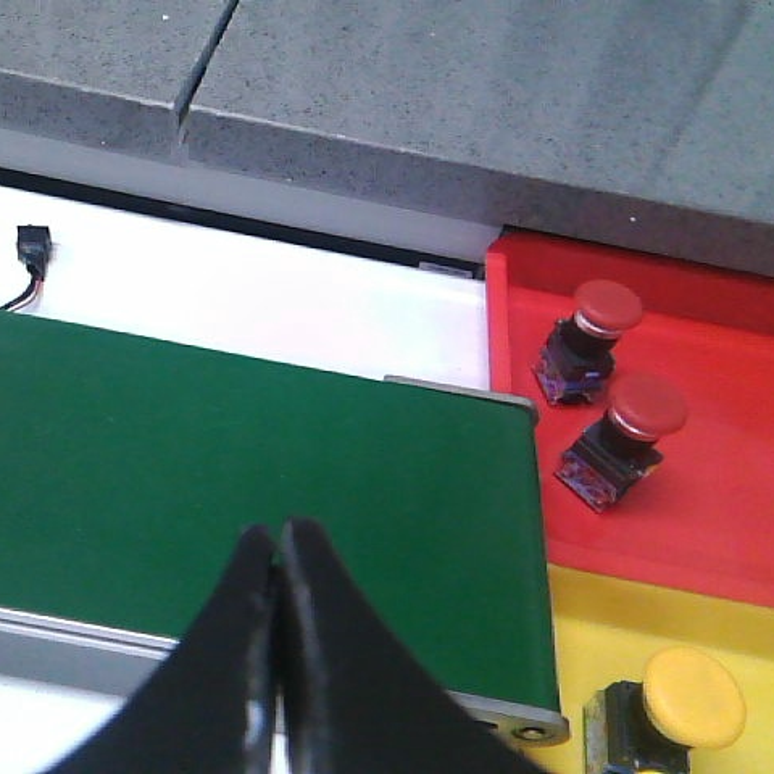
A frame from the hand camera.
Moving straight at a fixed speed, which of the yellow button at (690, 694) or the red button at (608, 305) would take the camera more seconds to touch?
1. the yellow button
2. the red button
2
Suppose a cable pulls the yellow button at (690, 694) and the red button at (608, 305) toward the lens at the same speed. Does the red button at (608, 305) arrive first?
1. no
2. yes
1
